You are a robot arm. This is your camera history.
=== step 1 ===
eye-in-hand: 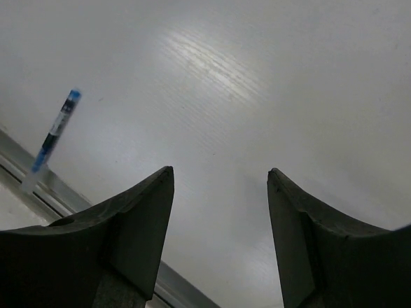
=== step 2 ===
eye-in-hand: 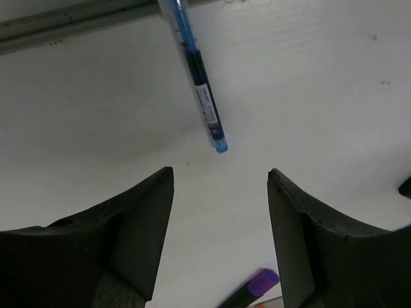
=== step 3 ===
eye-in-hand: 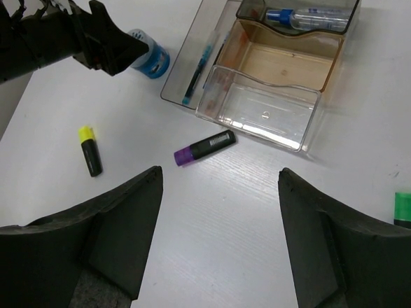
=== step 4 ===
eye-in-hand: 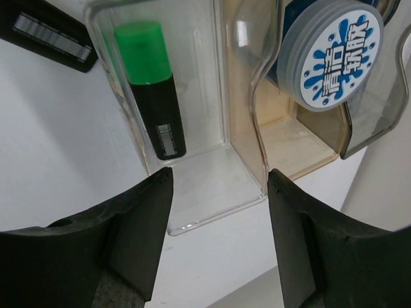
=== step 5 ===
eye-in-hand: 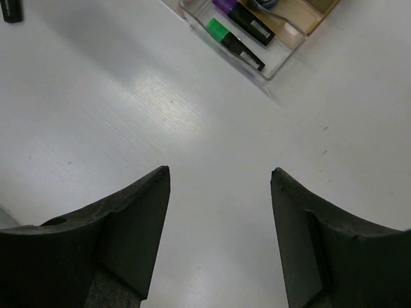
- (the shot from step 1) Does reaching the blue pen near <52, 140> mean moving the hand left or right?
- left
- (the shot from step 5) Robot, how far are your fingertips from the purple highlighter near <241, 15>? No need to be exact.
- roughly 32 cm
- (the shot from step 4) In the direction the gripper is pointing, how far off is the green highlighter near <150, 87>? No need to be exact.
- roughly 5 cm
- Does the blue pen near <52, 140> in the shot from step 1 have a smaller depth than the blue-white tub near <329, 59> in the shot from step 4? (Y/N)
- N
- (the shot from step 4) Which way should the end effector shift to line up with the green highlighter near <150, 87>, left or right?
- left
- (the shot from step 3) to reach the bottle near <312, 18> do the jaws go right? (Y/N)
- Y
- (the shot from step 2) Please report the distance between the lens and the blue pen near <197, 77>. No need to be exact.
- roughly 17 cm
